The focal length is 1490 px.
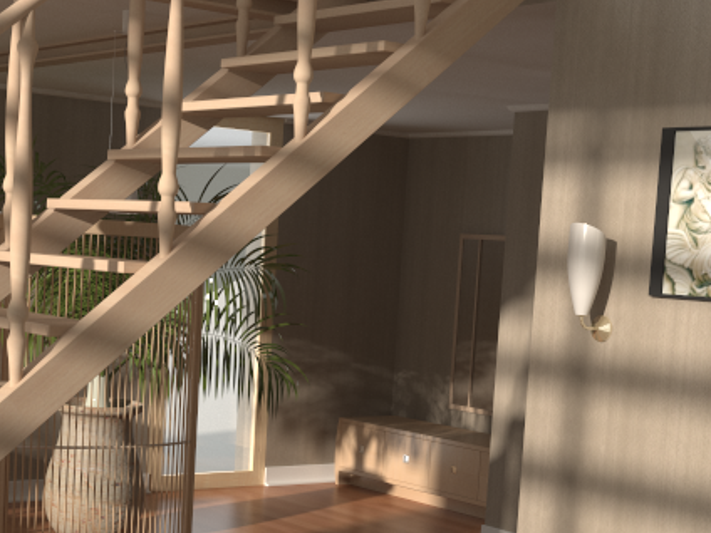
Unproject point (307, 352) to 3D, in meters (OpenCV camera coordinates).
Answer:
(-0.32, 0.58, 9.95)

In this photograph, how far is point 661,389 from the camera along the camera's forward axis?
14.3 ft

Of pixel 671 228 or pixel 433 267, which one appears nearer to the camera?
pixel 671 228

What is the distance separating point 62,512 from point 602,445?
370 cm

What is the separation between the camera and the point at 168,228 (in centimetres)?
394

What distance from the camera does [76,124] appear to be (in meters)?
8.80

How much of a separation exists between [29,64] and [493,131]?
20.6 feet

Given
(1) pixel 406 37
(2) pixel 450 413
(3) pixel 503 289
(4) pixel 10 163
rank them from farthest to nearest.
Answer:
1. (2) pixel 450 413
2. (3) pixel 503 289
3. (1) pixel 406 37
4. (4) pixel 10 163

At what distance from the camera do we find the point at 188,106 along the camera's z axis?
4869mm

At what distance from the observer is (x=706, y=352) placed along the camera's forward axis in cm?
425

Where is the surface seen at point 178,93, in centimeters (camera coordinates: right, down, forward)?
(-46, -45, 393)

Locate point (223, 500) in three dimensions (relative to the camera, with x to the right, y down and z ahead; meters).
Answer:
(-0.81, 1.44, 9.08)

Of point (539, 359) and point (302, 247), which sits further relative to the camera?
point (302, 247)

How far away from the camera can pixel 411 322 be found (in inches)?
406

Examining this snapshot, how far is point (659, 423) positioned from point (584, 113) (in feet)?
3.25

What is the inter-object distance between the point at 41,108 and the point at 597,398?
5.00m

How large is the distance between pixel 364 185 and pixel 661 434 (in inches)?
235

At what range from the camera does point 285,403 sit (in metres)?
9.85

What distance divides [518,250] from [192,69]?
6.66 feet

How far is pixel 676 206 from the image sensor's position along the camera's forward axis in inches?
171

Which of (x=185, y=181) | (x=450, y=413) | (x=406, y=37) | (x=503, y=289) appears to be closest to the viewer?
(x=406, y=37)

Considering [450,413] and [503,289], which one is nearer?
[503,289]

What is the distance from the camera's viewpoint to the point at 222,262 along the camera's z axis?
4031mm
